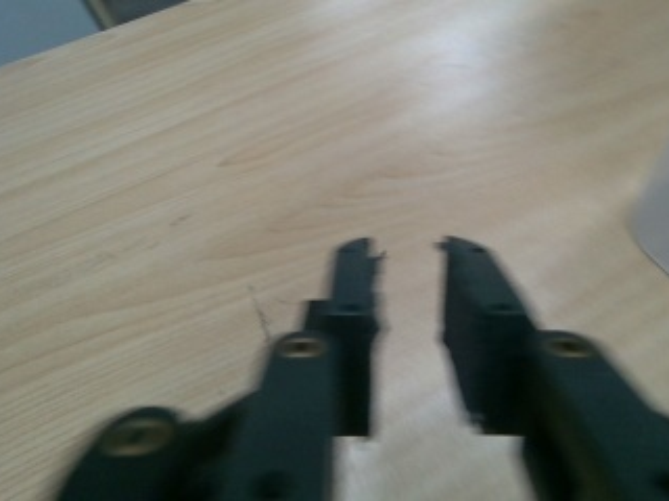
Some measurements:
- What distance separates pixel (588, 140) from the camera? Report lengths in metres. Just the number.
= 0.224
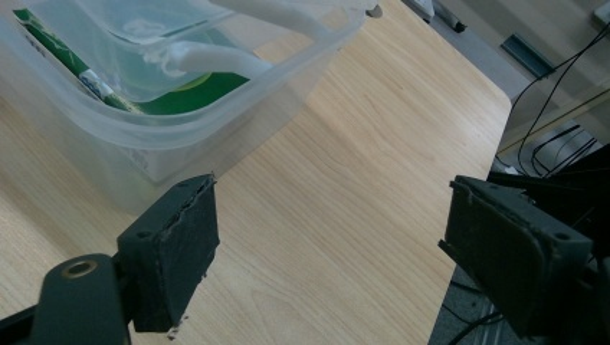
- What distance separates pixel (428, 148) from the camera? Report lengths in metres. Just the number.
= 0.328
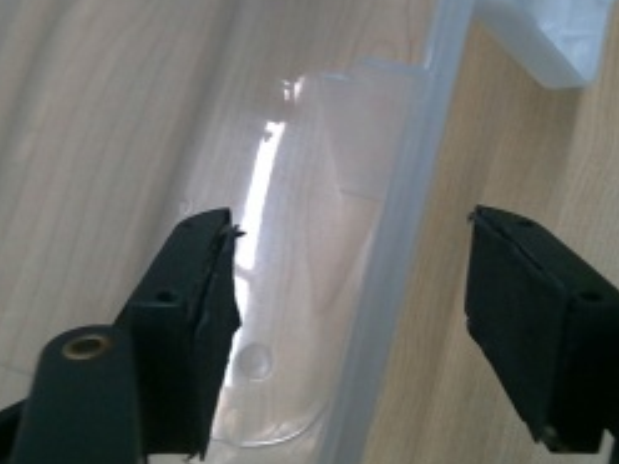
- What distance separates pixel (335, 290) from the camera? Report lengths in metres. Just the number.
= 0.186
